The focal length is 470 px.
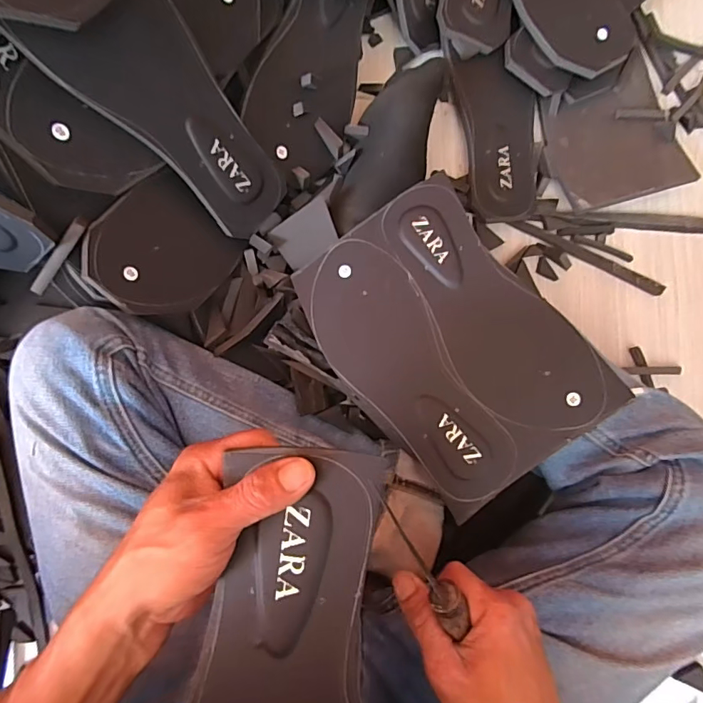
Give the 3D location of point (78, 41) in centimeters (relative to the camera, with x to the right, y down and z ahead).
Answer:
(-18.5, -20.9, 31.6)

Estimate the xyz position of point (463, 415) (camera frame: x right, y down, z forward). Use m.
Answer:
(0.095, 0.054, 0.397)

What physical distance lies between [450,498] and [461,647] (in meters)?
0.125

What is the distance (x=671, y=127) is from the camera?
0.529 meters

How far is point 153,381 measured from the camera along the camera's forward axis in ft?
1.182

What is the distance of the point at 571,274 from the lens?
52.1cm

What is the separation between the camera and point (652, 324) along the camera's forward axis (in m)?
0.533

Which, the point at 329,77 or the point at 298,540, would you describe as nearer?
the point at 298,540

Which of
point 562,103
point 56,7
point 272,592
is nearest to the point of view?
point 272,592

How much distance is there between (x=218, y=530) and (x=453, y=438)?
231 mm

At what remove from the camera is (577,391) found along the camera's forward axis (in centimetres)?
38.4

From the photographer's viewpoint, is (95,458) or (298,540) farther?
(95,458)

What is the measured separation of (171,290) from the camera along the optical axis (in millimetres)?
390

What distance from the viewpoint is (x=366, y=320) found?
41.9 cm

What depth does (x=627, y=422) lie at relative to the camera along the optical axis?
1.253ft

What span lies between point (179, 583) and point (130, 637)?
0.155ft

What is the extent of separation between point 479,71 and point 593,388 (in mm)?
351

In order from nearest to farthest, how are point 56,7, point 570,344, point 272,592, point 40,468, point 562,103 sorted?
point 272,592 → point 56,7 → point 40,468 → point 570,344 → point 562,103

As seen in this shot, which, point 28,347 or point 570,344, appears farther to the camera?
point 570,344

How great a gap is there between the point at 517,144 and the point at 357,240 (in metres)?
0.224

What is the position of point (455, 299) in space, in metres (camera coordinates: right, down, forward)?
(0.091, -0.046, 0.410)

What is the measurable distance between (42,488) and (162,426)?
0.090 metres

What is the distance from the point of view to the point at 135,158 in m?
0.364
